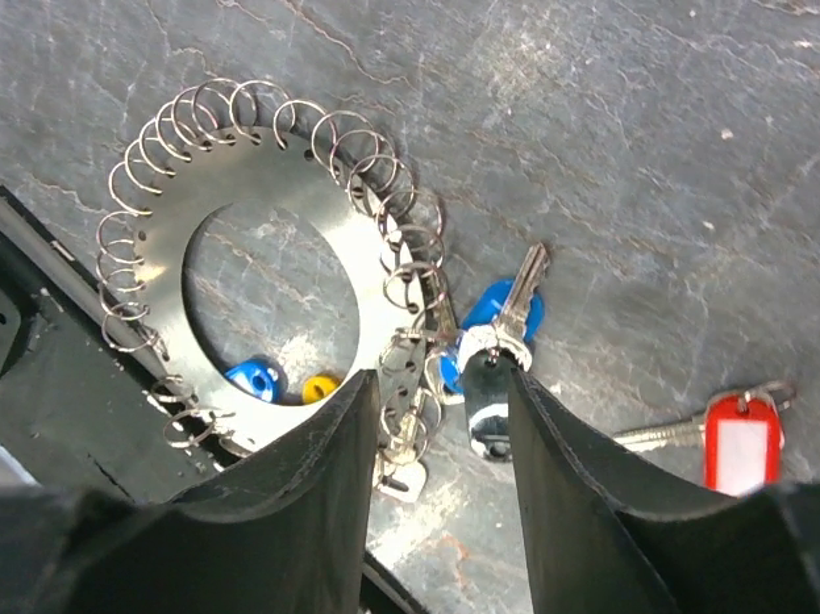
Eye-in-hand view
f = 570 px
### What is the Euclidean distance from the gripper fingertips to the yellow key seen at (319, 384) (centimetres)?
9.9

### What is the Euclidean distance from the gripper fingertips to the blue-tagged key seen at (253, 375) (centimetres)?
12.5

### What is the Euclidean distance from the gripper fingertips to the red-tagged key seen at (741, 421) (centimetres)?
10.0

